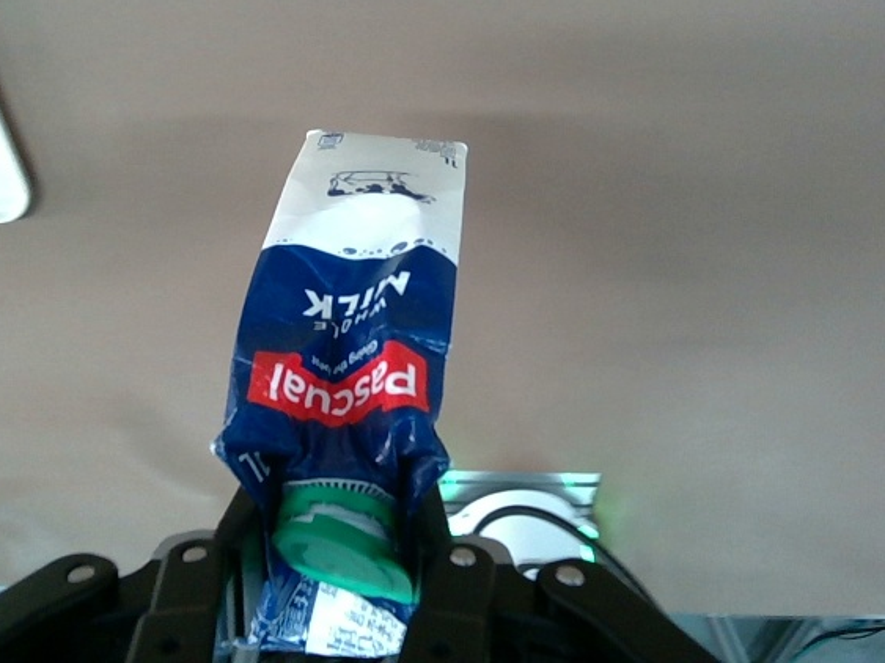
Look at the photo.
- the green cap width (millimeters): 26
- estimated depth of the green cap (millimeters): 129
